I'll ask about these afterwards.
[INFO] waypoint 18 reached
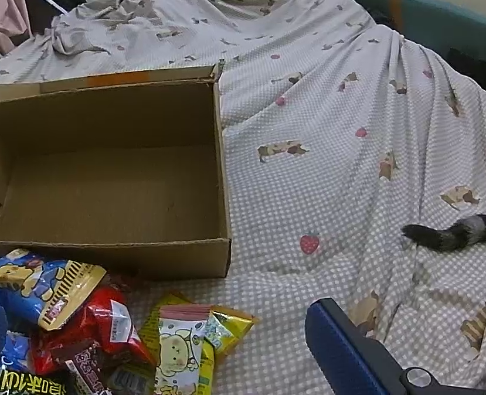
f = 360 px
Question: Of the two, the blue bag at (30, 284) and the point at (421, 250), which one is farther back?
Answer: the point at (421, 250)

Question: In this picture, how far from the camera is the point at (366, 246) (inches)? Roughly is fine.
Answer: 13 inches

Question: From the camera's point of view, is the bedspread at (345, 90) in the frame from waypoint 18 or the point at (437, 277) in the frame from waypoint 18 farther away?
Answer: the bedspread at (345, 90) in the frame from waypoint 18

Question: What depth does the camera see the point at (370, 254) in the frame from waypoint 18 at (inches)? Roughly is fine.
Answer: 13 inches

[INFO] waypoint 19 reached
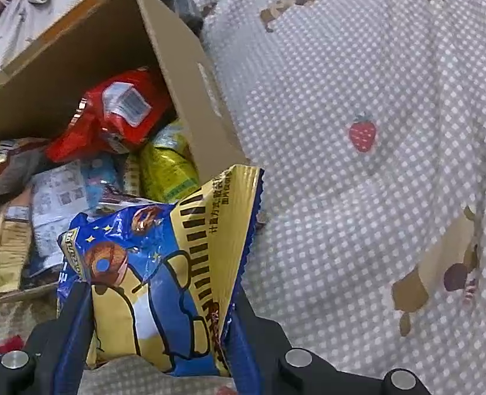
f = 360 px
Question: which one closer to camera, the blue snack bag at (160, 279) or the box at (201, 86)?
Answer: the blue snack bag

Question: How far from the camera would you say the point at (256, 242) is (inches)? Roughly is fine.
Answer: 10 inches

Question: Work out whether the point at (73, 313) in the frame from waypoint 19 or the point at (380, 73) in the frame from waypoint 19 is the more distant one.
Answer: the point at (380, 73) in the frame from waypoint 19

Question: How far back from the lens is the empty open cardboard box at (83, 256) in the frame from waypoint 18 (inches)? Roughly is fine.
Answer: 11 inches

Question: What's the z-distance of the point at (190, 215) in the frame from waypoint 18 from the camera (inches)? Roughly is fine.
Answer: 15 inches

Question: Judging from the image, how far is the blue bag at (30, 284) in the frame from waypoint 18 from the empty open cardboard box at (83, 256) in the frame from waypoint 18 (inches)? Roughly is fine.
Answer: 2 inches

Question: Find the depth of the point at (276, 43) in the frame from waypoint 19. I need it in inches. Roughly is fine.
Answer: 13 inches

